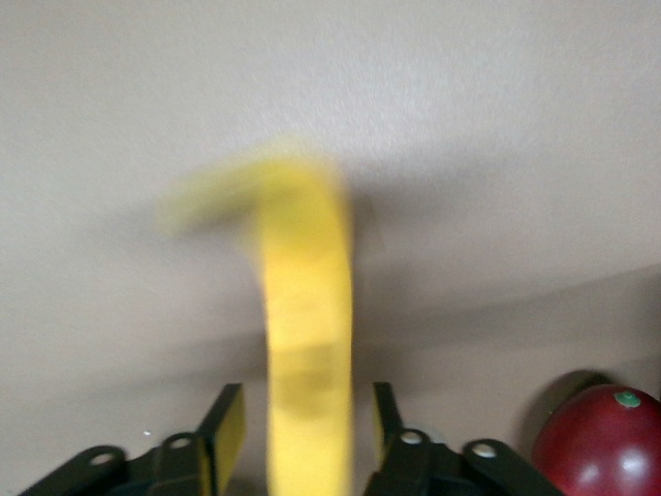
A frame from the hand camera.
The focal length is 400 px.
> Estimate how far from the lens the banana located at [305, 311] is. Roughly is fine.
About 7 in.
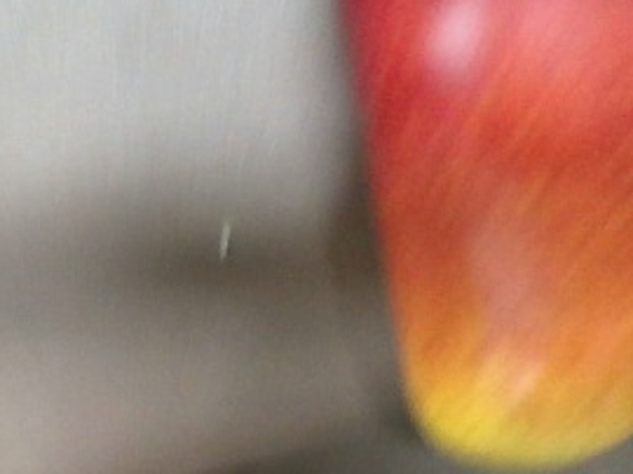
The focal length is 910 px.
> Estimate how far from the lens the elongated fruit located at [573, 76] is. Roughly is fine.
About 5 in.
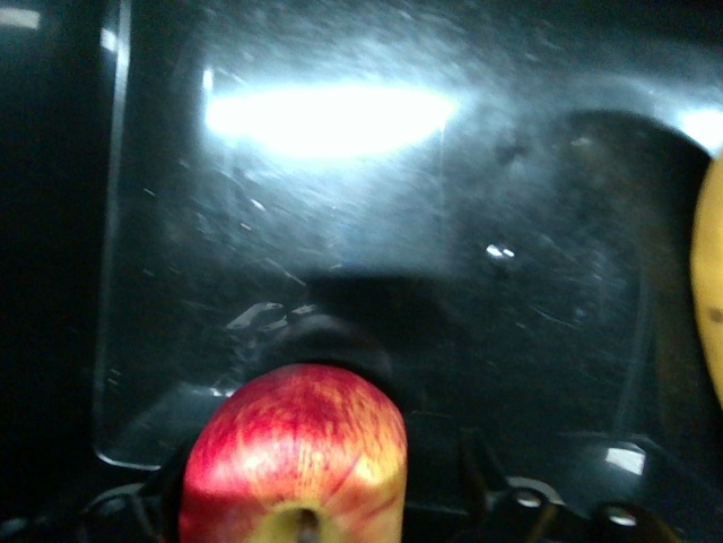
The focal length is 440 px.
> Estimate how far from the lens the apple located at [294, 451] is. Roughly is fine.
About 5 in.
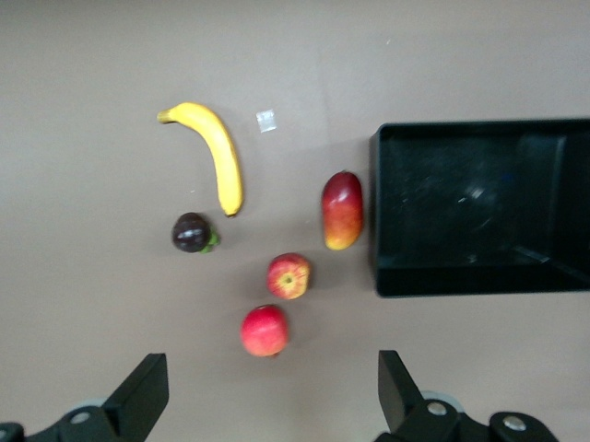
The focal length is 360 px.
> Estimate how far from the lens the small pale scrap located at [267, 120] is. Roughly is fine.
About 22 in.
